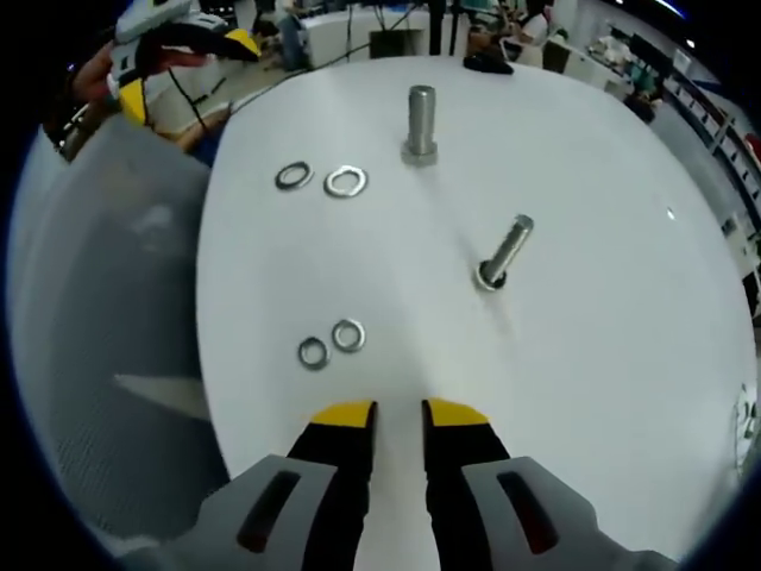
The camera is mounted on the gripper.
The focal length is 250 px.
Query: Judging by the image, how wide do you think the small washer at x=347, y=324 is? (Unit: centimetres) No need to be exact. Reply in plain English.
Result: The small washer at x=347, y=324 is approximately 2cm in width.
